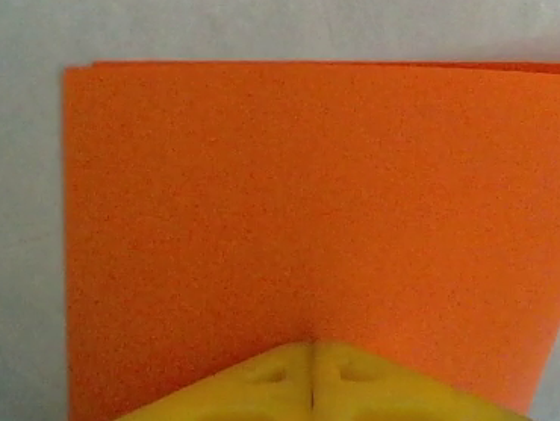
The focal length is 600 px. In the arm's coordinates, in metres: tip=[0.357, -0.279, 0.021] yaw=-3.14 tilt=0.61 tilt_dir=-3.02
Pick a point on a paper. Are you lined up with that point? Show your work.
Paper: pixel (403, 209)
Spot straight below the gripper: (304, 368)
Error right in the picture ≈ 0.015 m
Error up in the picture ≈ 0.025 m
Picture right, in the arm's axes = (cos(yaw), sin(yaw)) = (cos(-3.14), sin(-3.14)) = (-1.000, -0.002)
Picture up, in the arm's axes = (-sin(yaw), cos(yaw)) = (0.002, -1.000)
Move = error right · picture right + error up · picture up = 0.015 · (-1.000, -0.002) + 0.025 · (0.002, -1.000) = (-0.015, -0.025) m
Goal = tip + move = (0.357, -0.279) + (-0.015, -0.025) = (0.342, -0.304) m
Length of the move = √((-0.015)² + (-0.025)²) = 0.029 m
Lined up (within 0.02 m)? 0.029 ≥ 0.02, so no
